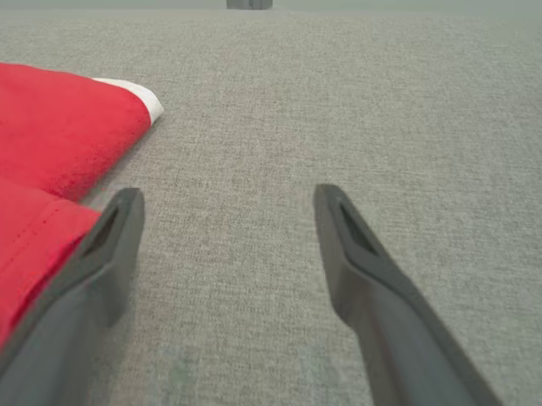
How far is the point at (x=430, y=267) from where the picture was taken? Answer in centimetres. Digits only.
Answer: 17.9
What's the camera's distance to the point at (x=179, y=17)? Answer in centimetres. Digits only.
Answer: 35.5
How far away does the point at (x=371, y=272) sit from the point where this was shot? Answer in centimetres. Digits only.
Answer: 8.3
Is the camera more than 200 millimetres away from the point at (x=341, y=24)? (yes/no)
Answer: Yes
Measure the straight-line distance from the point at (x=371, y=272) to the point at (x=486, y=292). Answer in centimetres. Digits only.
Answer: 11.1
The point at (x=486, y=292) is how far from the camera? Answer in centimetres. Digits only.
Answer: 17.4
